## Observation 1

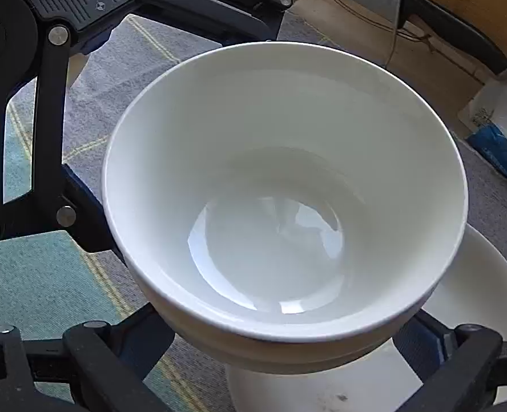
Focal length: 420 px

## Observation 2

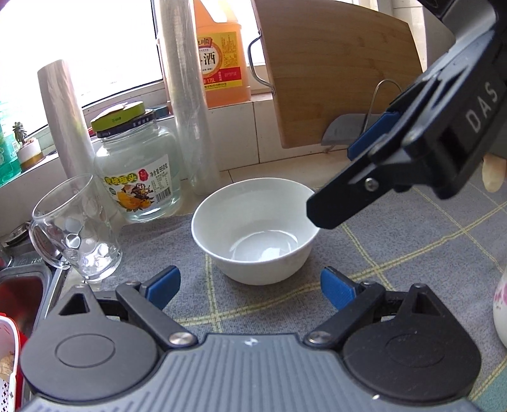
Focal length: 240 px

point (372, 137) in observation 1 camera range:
13.9 cm.
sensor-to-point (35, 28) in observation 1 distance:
12.5 cm.
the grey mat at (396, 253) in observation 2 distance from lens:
20.1 cm.
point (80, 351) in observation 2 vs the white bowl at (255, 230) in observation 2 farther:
The white bowl at (255, 230) in observation 2.
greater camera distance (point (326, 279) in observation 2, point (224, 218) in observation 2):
Point (224, 218) in observation 2.
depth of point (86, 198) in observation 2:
18.2 cm.
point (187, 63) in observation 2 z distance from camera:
24.0 cm.
